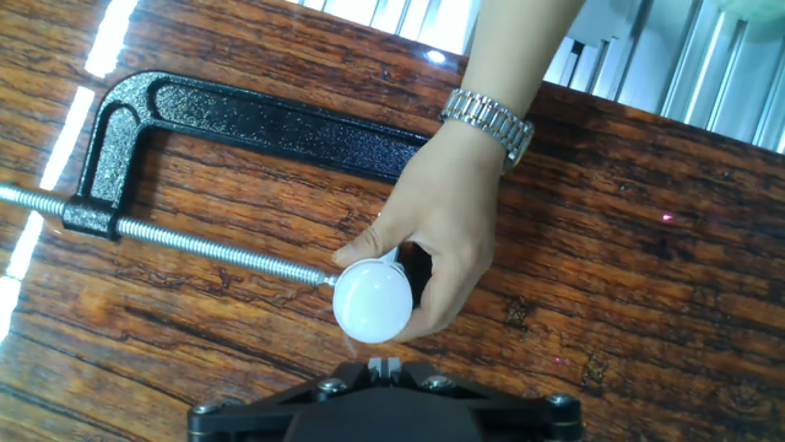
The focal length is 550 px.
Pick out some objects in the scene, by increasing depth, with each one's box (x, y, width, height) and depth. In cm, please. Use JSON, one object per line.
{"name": "silver wristwatch", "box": [440, 88, 94, 84], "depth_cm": 32.3}
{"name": "black metal C-clamp", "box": [63, 71, 364, 168], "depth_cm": 42.4}

